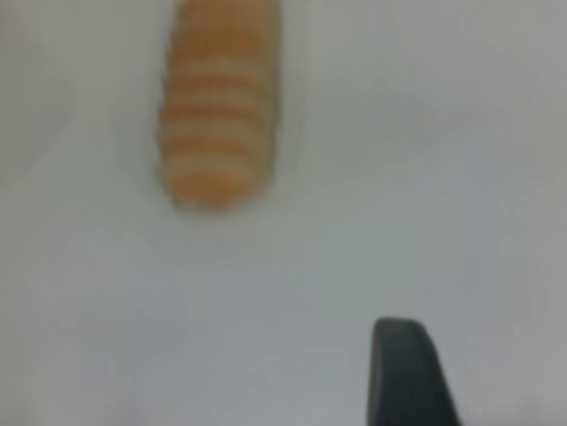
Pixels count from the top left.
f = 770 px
How far is point (461, 345) from me, looking through this camera, in mm?
=> About 390 mm
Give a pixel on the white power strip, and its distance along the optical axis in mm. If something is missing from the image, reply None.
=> None
What is the distance between the camera and point (32, 263), in mm?
=> About 423 mm
Judging from the image, how far is the bread located at (219, 87) from point (35, 348), in mm? If something is missing from the image, reply None.
=> About 169 mm
